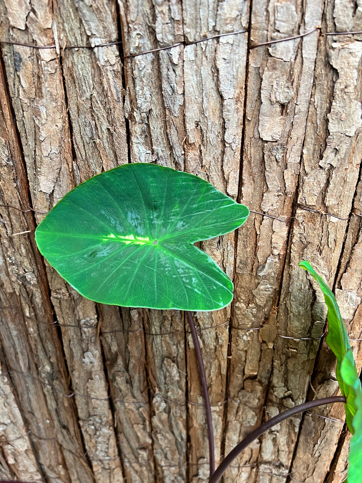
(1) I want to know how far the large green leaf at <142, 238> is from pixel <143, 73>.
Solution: Somewhere around 188 millimetres.
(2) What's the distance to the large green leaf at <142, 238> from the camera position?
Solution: It's roughly 473 millimetres from the lens.
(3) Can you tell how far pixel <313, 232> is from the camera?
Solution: Its depth is about 519 millimetres.
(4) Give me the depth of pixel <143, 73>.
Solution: Its depth is about 473 millimetres.
